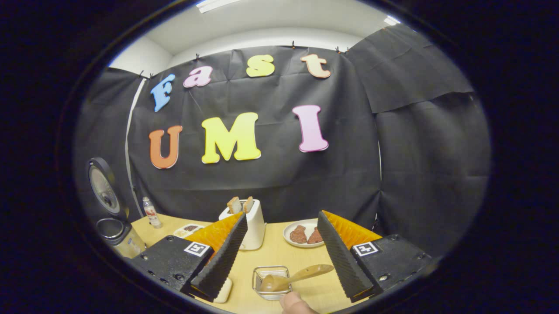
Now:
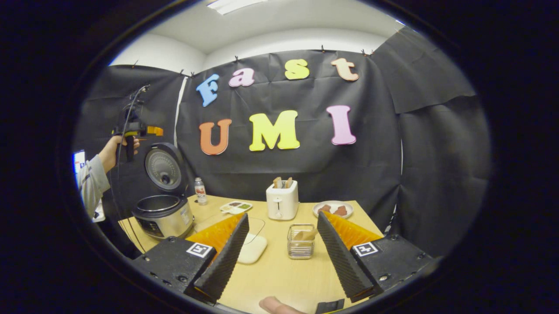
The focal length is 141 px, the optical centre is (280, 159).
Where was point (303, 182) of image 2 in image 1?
[267, 200]
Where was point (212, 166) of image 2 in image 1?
[163, 182]
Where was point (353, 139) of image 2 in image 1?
[325, 145]
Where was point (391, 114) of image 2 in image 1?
[367, 115]
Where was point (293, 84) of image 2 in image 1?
[255, 82]
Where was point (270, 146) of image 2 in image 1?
[226, 157]
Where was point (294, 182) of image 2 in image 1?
[256, 201]
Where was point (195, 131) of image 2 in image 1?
[145, 140]
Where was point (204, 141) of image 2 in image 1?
[154, 152]
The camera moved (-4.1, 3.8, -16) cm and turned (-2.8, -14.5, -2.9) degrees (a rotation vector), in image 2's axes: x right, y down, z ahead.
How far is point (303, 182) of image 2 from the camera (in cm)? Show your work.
Same point in image 1: (267, 200)
Lens distortion: too large to triangulate
Estimated depth ≈ 90.2 cm
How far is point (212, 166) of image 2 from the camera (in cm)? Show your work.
Same point in image 1: (163, 182)
Lens distortion: too large to triangulate
Estimated depth ≈ 101.5 cm
